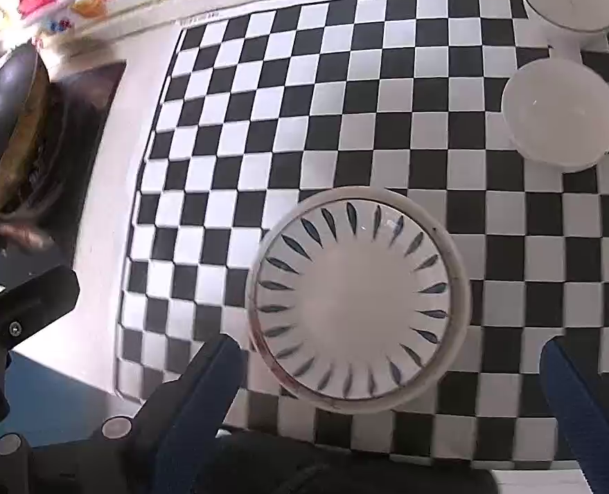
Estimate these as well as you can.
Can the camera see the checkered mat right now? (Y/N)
Y
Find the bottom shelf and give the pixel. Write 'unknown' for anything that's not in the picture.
unknown
